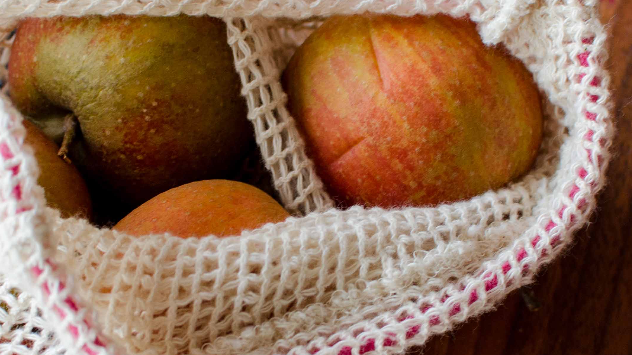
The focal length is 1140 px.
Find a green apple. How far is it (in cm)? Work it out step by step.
Pixel: (132, 101)
Edges: (9, 60), (248, 139)
Span in pixels = √((248 - 9)² + (139 - 60)²) = 252 px
Actual span ≈ 7.0 cm
Distance from the camera = focal length · actual span / span in pixels = 1140 · 7.0 / 252 = 31.7 cm
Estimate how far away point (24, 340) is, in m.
0.282
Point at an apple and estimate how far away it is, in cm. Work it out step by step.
Pixel: (410, 109)
Edges: (285, 86), (542, 133)
Span in pixels = √((542 - 285)² + (133 - 86)²) = 261 px
Actual span ≈ 7.0 cm
Distance from the camera = focal length · actual span / span in pixels = 1140 · 7.0 / 261 = 30.6 cm
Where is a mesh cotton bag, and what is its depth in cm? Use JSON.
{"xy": [5, 313], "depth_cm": 28.2}
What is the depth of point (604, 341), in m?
0.362
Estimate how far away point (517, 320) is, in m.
0.363
